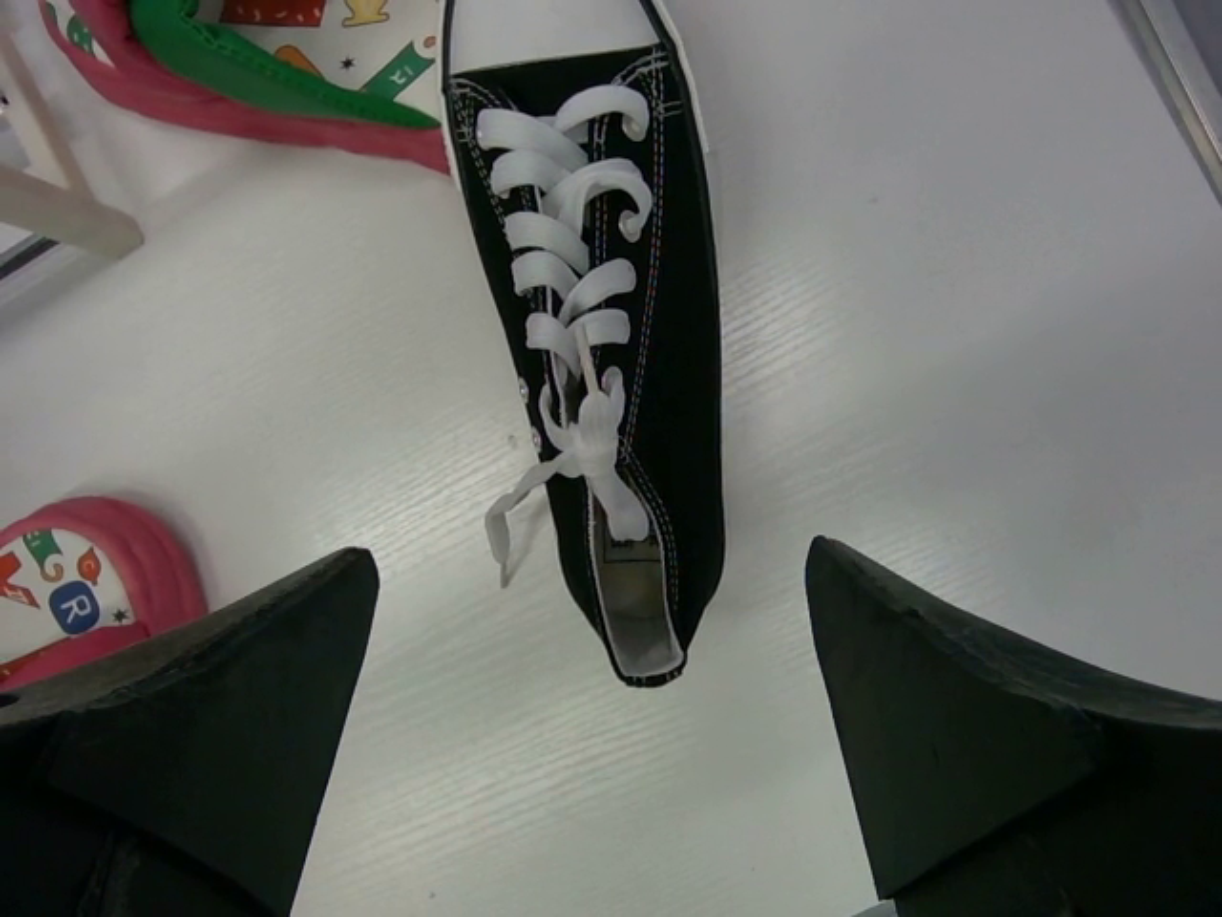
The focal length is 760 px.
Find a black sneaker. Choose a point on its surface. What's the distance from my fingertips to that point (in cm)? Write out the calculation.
Where the fingertips would meet: pixel (588, 561), depth ~ 14.9 cm
Black sneaker: pixel (575, 142), depth ~ 23.0 cm
Forward = object depth - fingertip depth = 23.0 - 14.9 = 8.1 cm
Right of the fingertips ~ -0.7 cm
Down from the fingertips ~ -11.7 cm
Distance = sqrt(forward**2 + right**2 + down**2) = sqrt(8.1**2 + (-0.7)**2 + (-11.7)**2) = 14.2 cm
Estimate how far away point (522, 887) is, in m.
0.32
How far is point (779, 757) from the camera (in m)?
0.31
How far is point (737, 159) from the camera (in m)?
0.31
